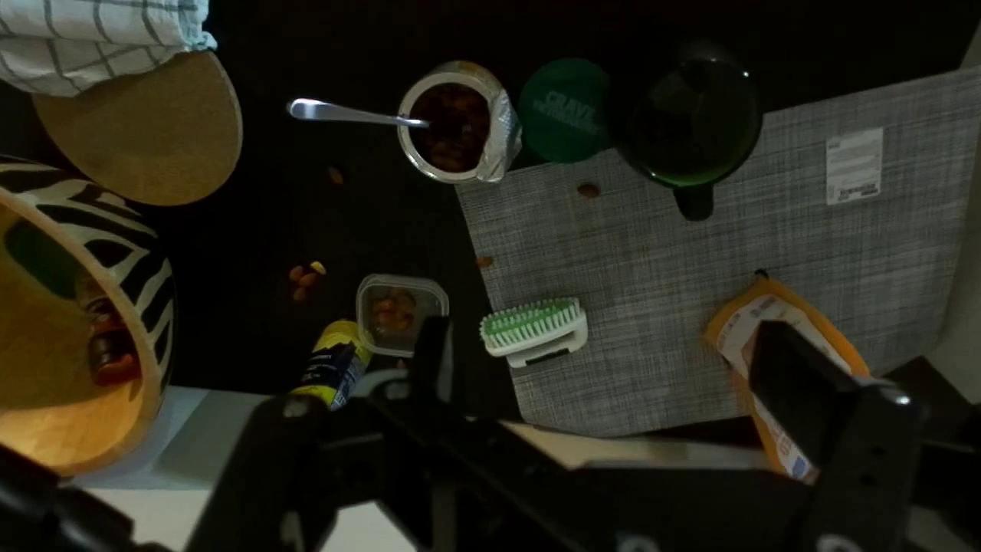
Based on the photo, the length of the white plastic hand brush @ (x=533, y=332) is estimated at 4in.
